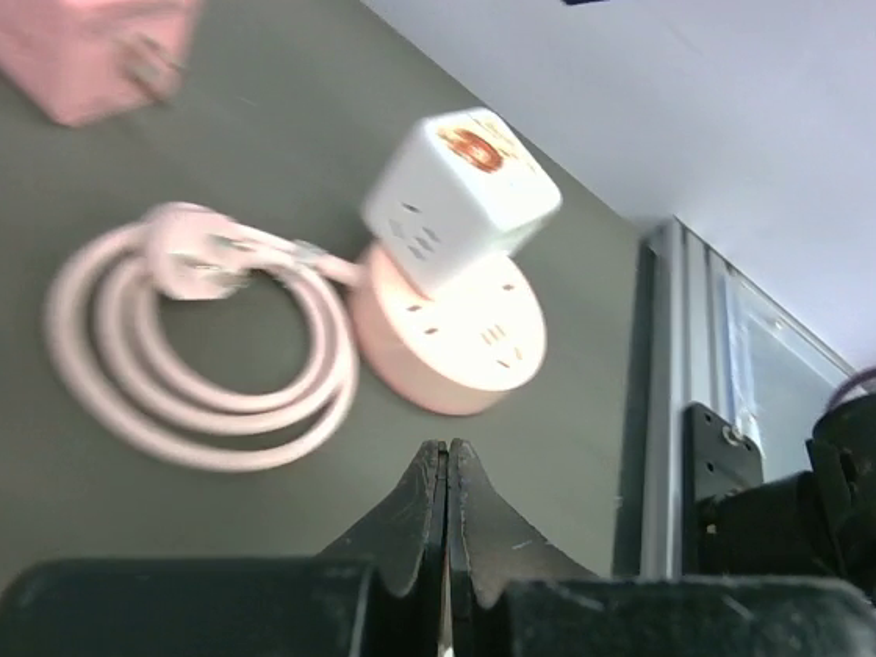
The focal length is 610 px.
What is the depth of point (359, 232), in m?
0.32
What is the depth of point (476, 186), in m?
0.24
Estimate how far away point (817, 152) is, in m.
0.48
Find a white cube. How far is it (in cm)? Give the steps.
Position in the image: (460, 196)
Endpoints: (387, 252), (519, 144)
Apparent size = sqrt((519 - 387)^2 + (252 - 144)^2) = 171 px
True size: about 7.4 cm
Distance from the camera = focal length * true size / apparent size = 610 * 7.4 / 171 = 26.4 cm
